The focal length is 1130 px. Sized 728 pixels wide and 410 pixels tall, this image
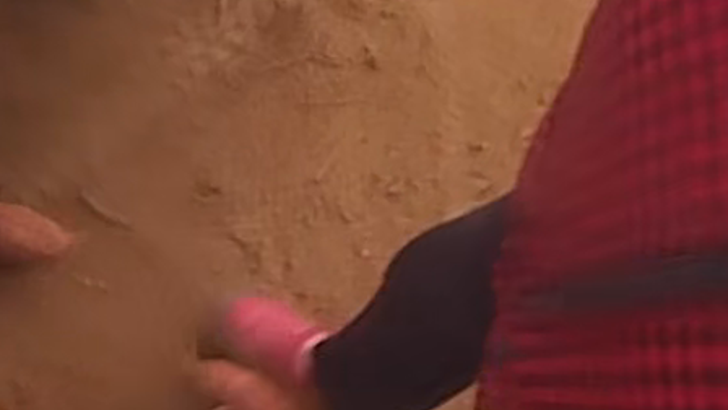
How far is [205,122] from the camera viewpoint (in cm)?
149.9

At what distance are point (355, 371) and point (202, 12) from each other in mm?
565

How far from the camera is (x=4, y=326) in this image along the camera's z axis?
4.299 feet

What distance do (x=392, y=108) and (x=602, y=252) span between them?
1226 millimetres

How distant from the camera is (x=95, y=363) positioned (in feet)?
4.390

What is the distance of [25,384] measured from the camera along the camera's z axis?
1.303 meters

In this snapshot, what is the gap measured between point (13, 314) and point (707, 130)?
1.175 meters

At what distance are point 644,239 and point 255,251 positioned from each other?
1174 mm

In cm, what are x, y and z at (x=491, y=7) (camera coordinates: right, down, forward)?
(17.5, -27.7, 160.2)

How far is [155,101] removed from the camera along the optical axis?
1.510m

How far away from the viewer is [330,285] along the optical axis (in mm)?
1432

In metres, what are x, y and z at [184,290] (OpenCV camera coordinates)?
(-0.225, 0.107, 1.404)

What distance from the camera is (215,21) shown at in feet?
5.079

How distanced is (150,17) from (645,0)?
1316 mm

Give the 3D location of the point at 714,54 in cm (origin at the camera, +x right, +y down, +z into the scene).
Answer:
(7.8, -3.5, 26.9)

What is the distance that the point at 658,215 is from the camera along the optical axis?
28.1 cm

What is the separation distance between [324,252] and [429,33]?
35.3 cm

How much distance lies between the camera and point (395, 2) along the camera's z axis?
158.7 cm
